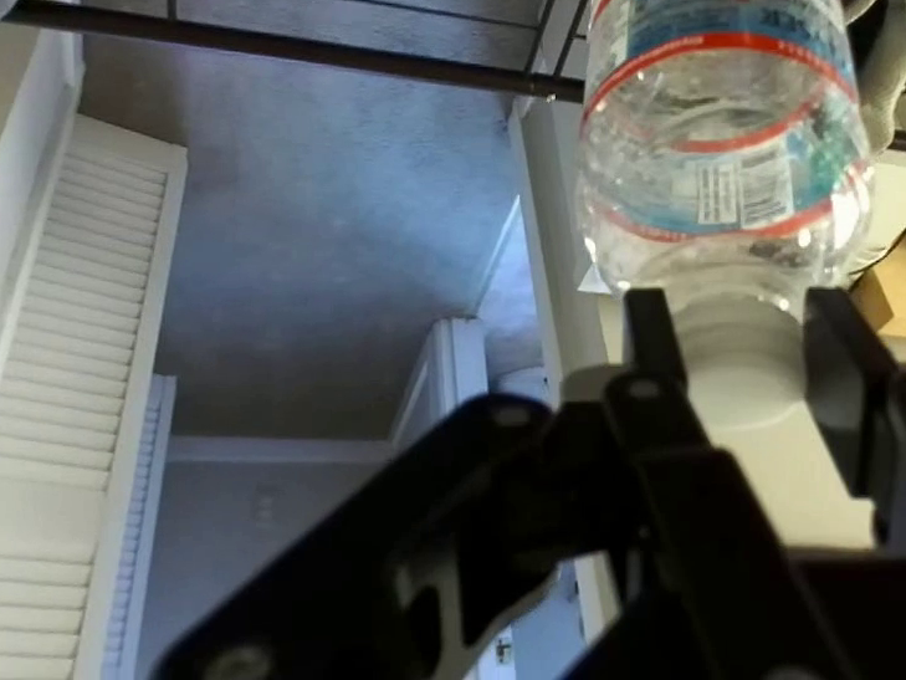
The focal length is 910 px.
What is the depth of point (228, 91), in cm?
193.9
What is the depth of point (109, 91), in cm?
188.5
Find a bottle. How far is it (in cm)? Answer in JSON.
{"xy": [727, 77], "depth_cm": 19.2}
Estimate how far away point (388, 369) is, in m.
3.041
